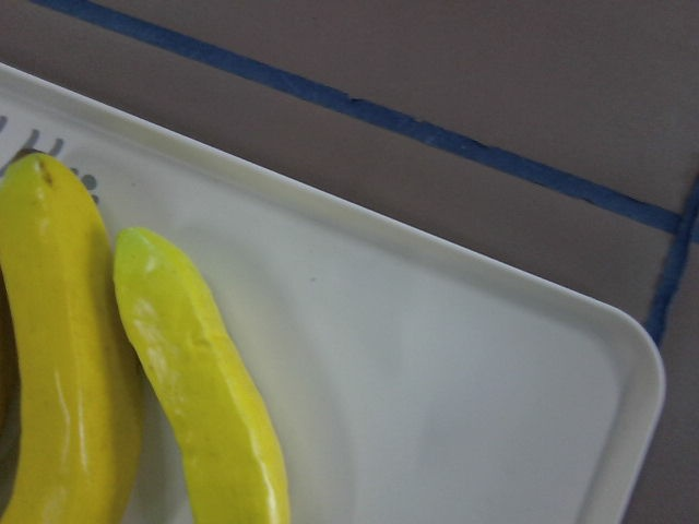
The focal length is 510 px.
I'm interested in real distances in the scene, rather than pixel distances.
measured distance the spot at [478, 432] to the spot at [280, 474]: 8.3 centimetres
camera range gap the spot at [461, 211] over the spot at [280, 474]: 4.3 centimetres
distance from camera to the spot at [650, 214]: 22.2 centimetres
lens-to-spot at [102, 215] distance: 21.8 centimetres
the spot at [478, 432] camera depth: 20.8 centimetres
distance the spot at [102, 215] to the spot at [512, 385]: 18.7 centimetres
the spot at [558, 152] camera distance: 22.4 centimetres
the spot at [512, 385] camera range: 21.0 centimetres
